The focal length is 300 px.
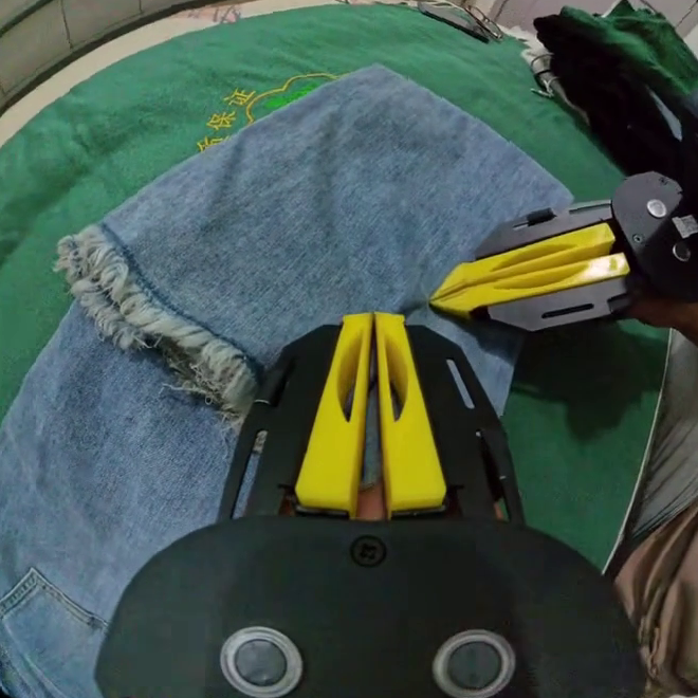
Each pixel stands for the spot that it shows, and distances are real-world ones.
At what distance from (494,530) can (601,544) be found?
0.31 meters

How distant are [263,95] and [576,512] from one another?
1.907 feet

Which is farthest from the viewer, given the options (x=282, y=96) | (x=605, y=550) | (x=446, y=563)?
(x=282, y=96)

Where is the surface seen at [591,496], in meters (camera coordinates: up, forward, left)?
(-0.150, 0.208, -0.228)

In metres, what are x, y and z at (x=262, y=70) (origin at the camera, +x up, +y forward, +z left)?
(0.387, 0.298, 0.135)

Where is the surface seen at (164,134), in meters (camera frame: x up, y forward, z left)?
(0.240, 0.254, 0.223)

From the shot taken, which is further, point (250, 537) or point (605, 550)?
point (605, 550)

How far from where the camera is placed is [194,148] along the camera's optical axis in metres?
0.26

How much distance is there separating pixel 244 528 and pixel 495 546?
0.165 feet

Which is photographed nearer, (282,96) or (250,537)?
(250,537)

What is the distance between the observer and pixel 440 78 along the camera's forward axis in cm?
35.6

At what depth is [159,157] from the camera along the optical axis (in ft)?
0.81

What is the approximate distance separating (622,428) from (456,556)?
332 mm

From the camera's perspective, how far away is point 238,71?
0.29 metres

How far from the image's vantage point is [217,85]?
0.913 ft

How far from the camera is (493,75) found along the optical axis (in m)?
0.40

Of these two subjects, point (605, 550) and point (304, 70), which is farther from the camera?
point (304, 70)

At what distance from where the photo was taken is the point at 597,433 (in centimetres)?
22.5

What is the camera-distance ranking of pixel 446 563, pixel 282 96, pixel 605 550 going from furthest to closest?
pixel 282 96, pixel 605 550, pixel 446 563

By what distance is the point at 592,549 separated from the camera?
19.1cm

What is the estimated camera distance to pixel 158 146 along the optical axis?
0.25 meters

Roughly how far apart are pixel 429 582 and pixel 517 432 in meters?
0.21

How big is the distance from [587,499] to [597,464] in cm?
3.6
